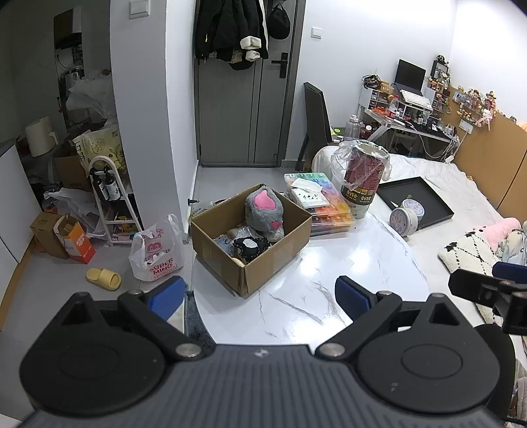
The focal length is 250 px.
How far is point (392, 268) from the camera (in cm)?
53.5
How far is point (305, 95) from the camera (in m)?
1.72
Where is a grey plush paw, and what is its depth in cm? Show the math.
Pixel: (263, 211)
Edge pixels: (250, 227), (282, 204)
Size in the image = sqrt((282 - 250)**2 + (227 - 204)**2) = 39 px
True size ~ 8.3 cm
Distance = focal length * true size / size in the image = 250 * 8.3 / 39 = 53.2 cm
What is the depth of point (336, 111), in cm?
191.1
